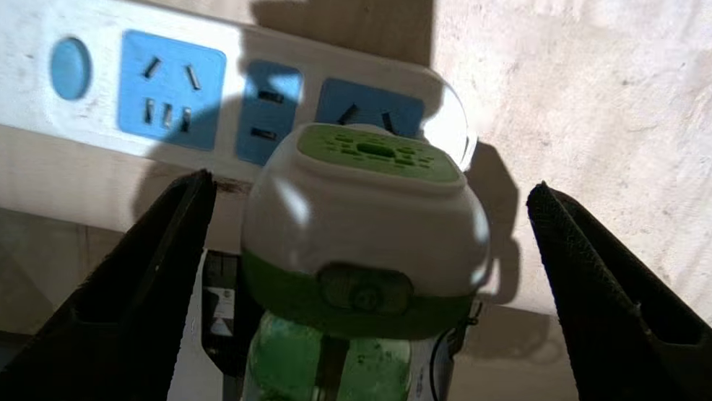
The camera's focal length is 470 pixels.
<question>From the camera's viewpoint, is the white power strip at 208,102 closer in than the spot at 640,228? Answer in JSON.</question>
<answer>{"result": true}</answer>
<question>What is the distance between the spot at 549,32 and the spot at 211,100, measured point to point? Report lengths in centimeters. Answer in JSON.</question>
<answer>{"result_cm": 11.7}</answer>
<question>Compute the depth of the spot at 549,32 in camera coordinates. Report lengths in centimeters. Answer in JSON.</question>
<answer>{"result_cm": 16.4}</answer>
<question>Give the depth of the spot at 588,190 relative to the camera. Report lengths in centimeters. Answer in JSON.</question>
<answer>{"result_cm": 17.8}</answer>
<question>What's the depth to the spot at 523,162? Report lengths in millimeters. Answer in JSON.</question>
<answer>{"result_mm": 176}</answer>
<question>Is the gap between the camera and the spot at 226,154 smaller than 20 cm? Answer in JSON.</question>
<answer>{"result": true}</answer>
